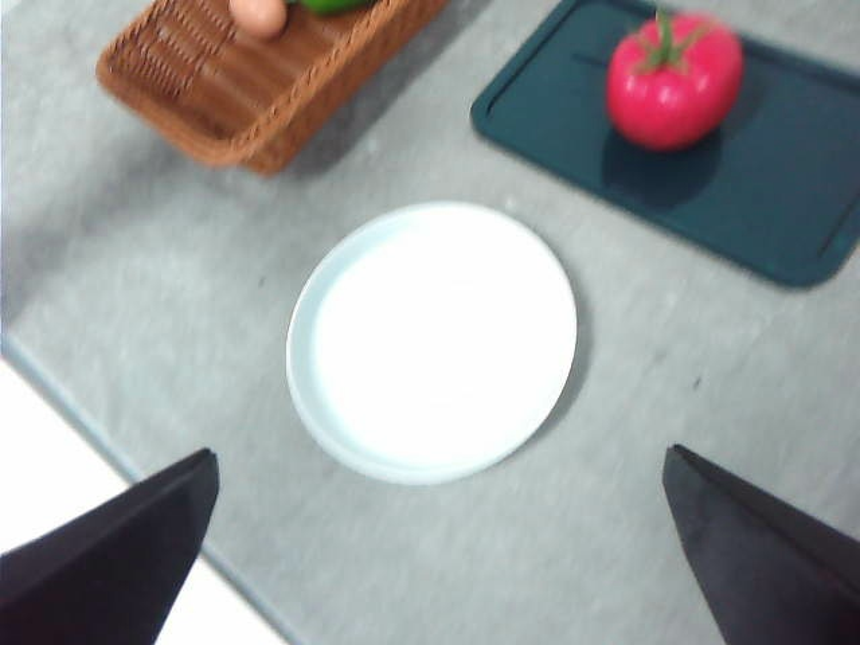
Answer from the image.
Q: left or right to line up w/ the tomato? Tell me briefly.
A: Right.
Q: Relative to the gripper's current aim, how far over and up or down is the dark tray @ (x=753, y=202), in millimeters? Answer in a sentence.
A: Move 195 mm to the right and 4 mm up to align with the dark tray.
Q: my fingertips and the round white plate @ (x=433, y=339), less than 400 mm apart?
A: yes
Q: How far must the jaws travel forward to reach the level of the dark tray, in millimeters? Tell me briefly.
A: 277 mm from the fingertips.
Q: How far does the TCP still need to travel forward to reach the level of the tomato, in millimeters? Answer in a sentence.
A: That'd be 279 mm.
